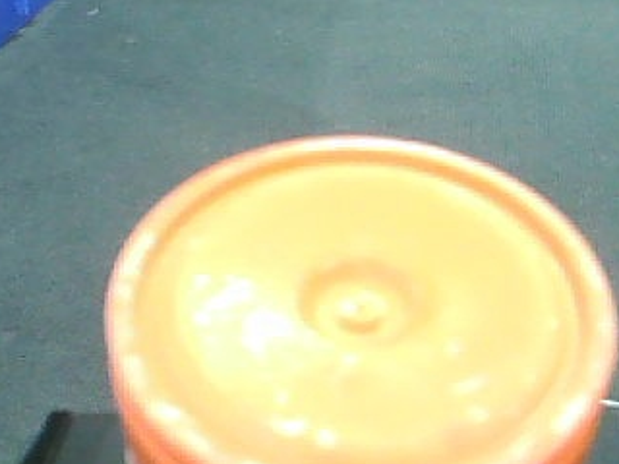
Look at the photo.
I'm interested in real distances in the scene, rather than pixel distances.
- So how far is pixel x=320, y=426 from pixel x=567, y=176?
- The distance is about 22.0 in.
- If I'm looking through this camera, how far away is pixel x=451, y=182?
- About 3.7 in.
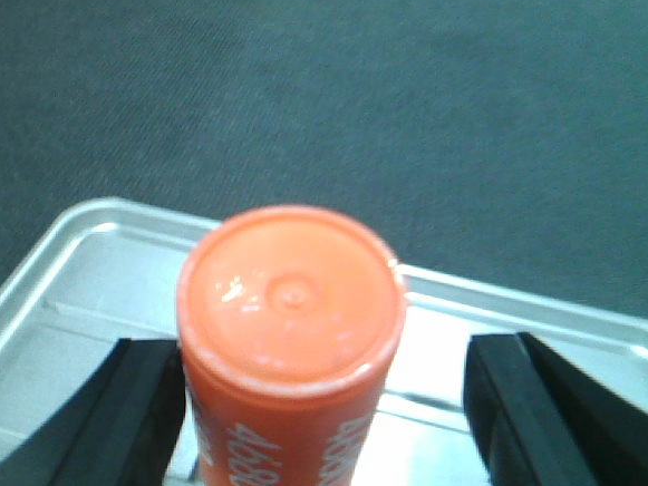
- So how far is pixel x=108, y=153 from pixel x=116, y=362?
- The distance is about 6.5 in.
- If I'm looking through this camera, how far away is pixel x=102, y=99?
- About 10.4 in.
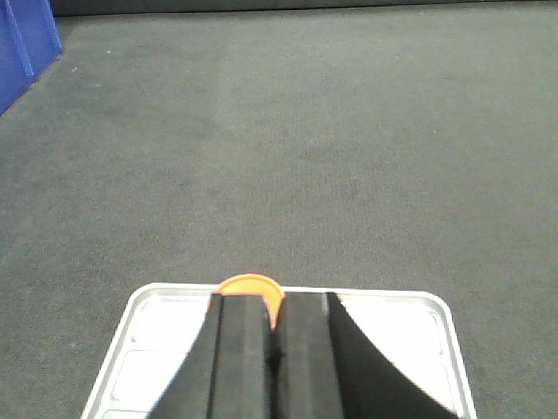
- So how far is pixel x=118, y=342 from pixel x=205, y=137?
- The distance is about 10.6 in.
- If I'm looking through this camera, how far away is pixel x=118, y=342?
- About 13.5 in.
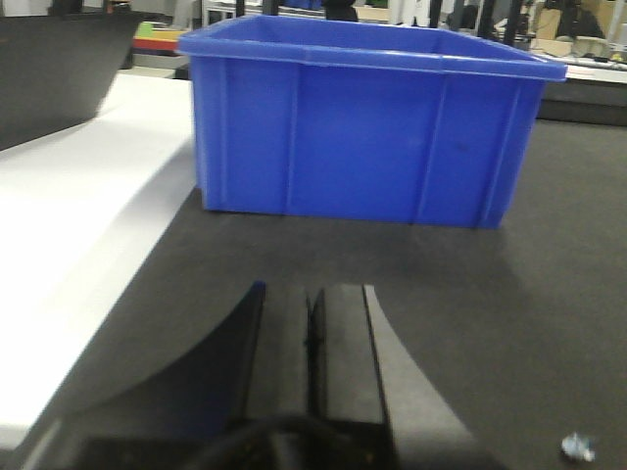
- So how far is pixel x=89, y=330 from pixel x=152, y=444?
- The distance is about 11.7 in.
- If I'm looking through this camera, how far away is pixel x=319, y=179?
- About 18.6 in.
